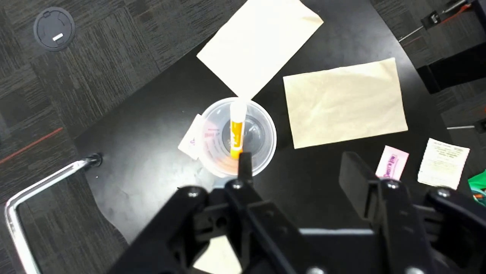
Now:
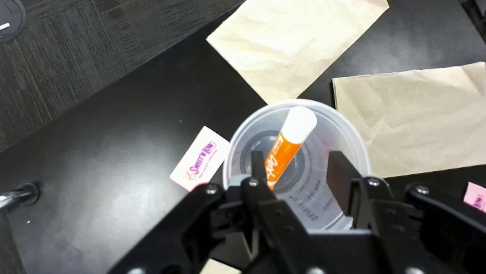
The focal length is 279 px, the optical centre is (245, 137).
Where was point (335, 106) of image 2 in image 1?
[285, 96]
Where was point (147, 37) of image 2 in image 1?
[174, 36]
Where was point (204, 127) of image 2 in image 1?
[197, 114]
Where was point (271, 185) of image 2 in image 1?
[239, 150]
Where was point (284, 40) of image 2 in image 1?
[249, 52]
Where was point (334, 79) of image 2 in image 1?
[284, 77]
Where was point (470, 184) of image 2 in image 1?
[386, 147]
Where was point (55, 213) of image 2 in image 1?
[111, 171]
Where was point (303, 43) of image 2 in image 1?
[262, 53]
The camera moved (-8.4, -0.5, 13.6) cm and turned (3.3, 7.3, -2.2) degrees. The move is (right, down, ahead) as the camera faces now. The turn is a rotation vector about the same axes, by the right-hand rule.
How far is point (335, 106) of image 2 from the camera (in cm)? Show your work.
Match in image 1: (285, 96)
Lens distortion: small
With the camera's turn undone = (285, 96) rotated by (-3.3, -7.3, 2.2) degrees = (250, 114)
Parallax in x = 250 - 335 = -85 px
Pixels from centre = 250 - 245 = 5 px
Depth = (focal length * move right - pixels from centre * move ahead) / parallax = (279 * (-8.4) - 5 * 13.6) / (-85) = (-2343.6 - 68) / (-85) = -2411.6 / (-85) = 28.4 cm
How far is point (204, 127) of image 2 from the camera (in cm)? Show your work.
Match in image 1: (197, 114)
Lens distortion: small
With the camera's turn undone = (197, 114) rotated by (-3.3, -7.3, 2.2) degrees = (160, 127)
Parallax in x = 160 - 204 = -44 px
Pixels from centre = 160 - 245 = -85 px
Depth = (focal length * move right - pixels from centre * move ahead) / parallax = (279 * (-8.4) - (-85) * 13.6) / (-44) = (-2343.6 - (-1156)) / (-44) = -1187.6 / (-44) = 27.0 cm
